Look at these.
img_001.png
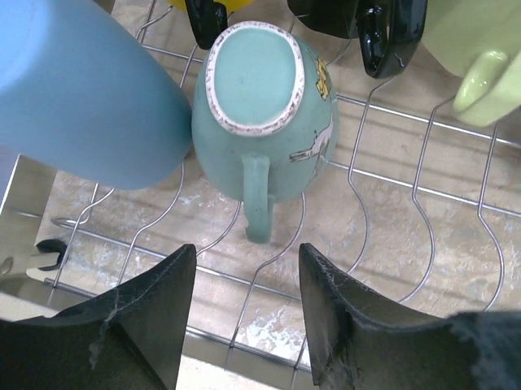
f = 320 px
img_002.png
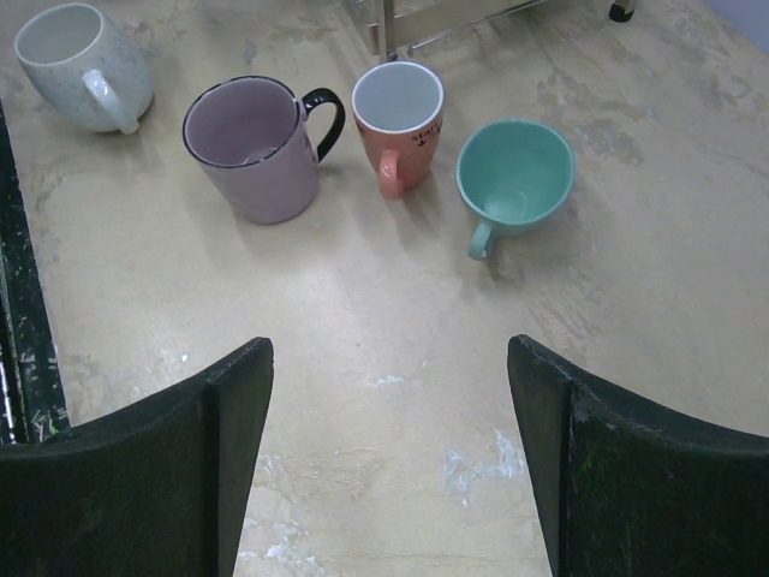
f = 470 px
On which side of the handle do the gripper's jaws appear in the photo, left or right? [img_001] left
